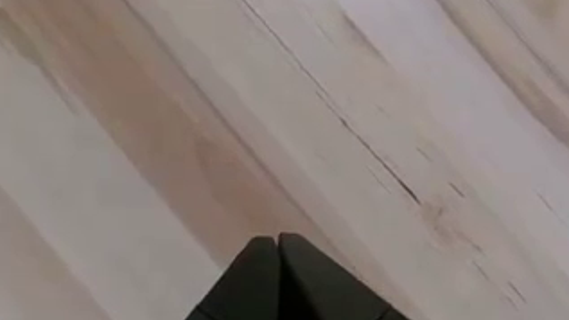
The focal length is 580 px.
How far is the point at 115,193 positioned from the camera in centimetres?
20.1

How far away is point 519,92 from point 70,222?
15.7 cm

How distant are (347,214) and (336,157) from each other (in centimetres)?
2.0

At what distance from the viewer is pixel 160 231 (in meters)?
0.20

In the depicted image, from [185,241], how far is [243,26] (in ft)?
0.25

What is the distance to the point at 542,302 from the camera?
0.20m

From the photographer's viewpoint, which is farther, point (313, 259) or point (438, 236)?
point (438, 236)

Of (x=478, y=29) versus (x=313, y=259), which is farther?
(x=478, y=29)

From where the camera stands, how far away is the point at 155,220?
0.20 meters

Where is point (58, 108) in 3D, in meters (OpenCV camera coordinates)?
(-0.080, -0.018, 0.199)

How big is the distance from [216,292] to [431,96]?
13.5 cm

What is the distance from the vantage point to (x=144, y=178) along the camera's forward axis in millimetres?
200

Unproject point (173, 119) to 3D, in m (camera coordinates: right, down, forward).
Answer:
(-0.039, -0.014, 0.198)

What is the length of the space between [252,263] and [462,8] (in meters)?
0.14

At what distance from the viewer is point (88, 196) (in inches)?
7.93

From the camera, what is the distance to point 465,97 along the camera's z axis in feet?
0.64

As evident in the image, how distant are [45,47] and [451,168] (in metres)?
0.14

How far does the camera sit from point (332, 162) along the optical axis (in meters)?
0.20

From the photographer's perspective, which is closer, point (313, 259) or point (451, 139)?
point (313, 259)

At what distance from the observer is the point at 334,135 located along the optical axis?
0.648ft

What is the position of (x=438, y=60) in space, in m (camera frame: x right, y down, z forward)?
(0.049, -0.032, 0.195)
